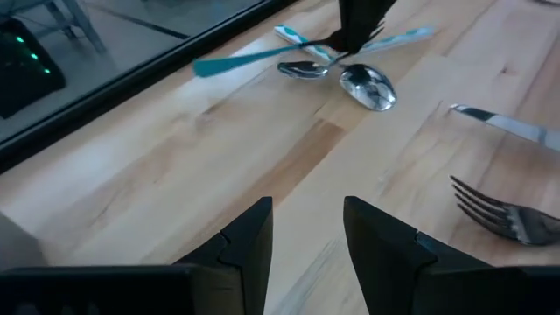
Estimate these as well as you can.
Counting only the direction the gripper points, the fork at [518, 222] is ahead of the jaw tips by 4.4 centimetres.
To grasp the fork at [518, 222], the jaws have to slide right.
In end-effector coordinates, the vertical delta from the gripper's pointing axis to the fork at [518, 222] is 3.4 centimetres down.
